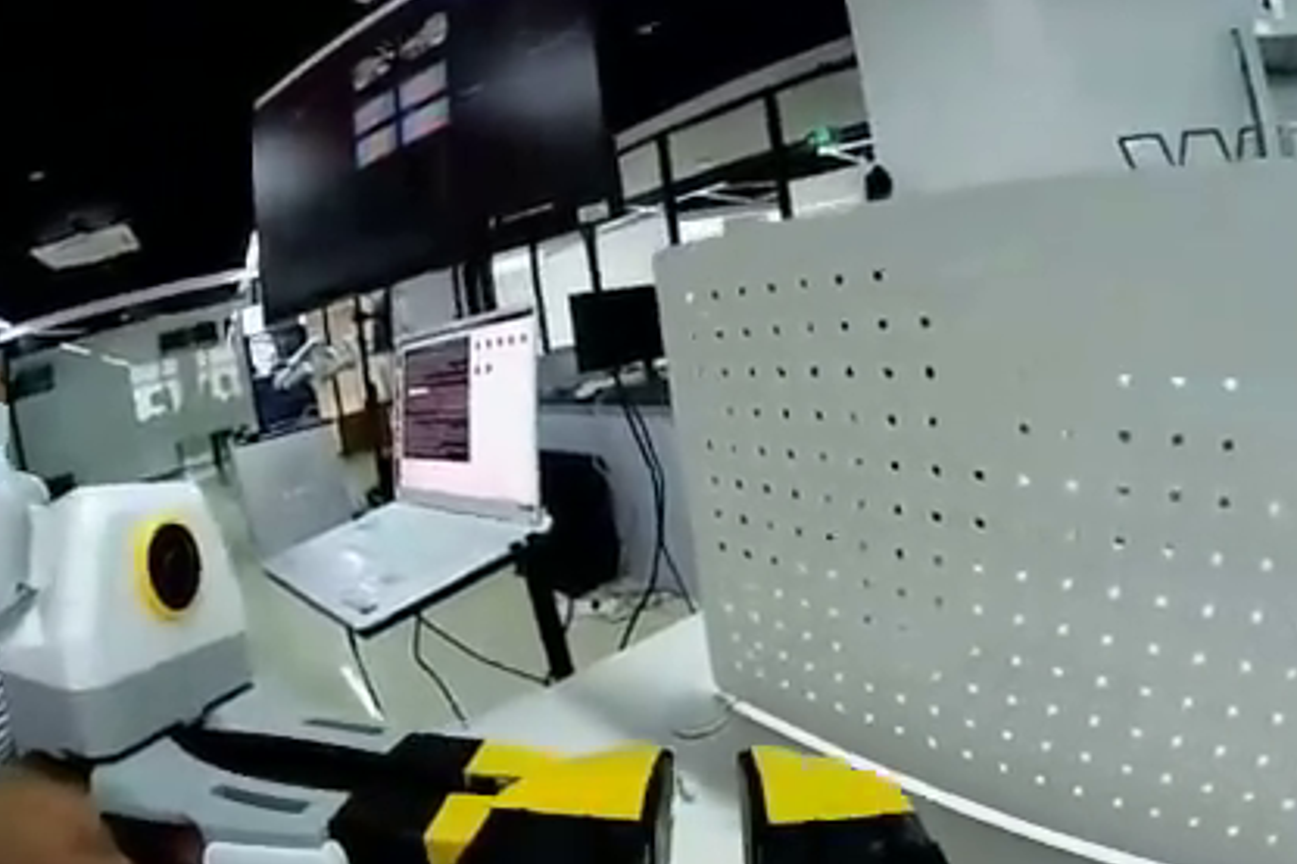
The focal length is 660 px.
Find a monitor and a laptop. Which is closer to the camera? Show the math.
Monitor: pixel (621, 335), depth ≈ 279.3 cm
Laptop: pixel (469, 382), depth ≈ 78.4 cm
Comparison: 78.4 < 279.3
Answer: laptop
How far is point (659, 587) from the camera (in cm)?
257.5
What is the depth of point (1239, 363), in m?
0.20
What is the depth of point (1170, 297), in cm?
21.5
